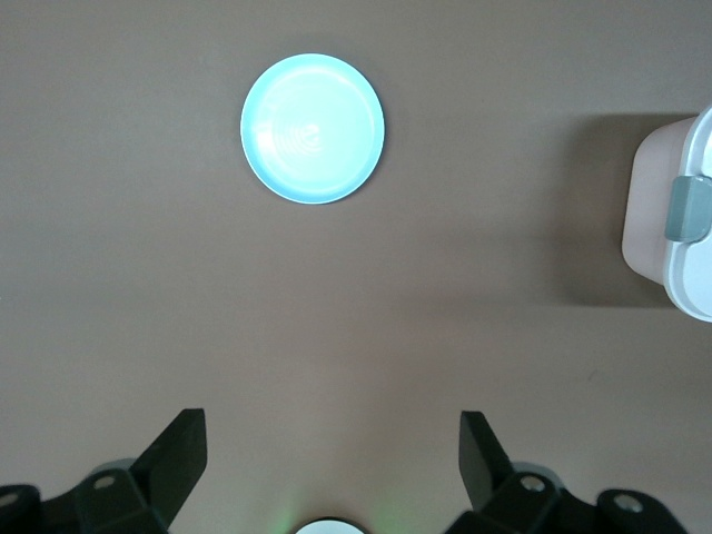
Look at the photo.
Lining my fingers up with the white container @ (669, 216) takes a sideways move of 32.6 centimetres right.
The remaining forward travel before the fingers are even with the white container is 28.3 centimetres.
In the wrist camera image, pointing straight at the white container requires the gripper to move up.
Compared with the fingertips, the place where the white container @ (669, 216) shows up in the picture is higher.
